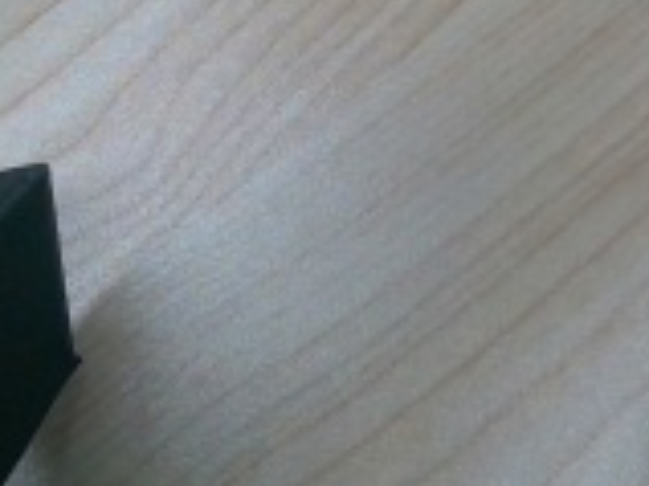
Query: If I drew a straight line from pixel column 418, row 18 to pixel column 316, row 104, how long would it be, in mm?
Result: 19 mm
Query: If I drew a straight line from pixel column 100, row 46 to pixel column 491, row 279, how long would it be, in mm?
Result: 61 mm
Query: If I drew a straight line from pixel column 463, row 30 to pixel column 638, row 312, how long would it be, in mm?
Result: 44 mm
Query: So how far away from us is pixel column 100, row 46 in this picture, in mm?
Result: 120 mm
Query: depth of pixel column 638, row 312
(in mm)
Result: 102 mm
